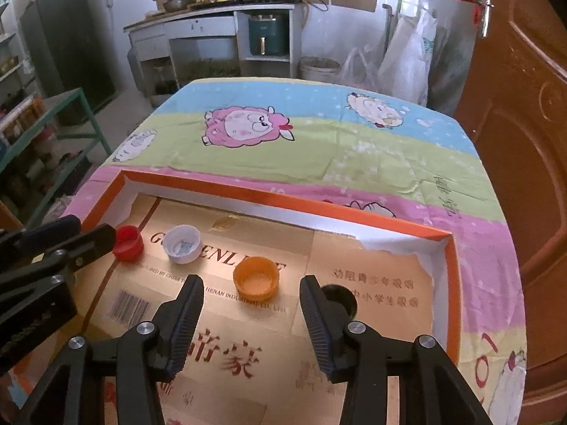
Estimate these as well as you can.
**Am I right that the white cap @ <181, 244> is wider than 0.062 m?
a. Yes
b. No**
b

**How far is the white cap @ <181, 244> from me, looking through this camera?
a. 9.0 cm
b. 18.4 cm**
b

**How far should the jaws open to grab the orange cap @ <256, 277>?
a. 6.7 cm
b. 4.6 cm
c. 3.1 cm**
c

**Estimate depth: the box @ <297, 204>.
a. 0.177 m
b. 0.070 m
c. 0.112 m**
a

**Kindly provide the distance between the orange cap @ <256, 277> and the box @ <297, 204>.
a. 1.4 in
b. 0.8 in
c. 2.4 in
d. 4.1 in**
c

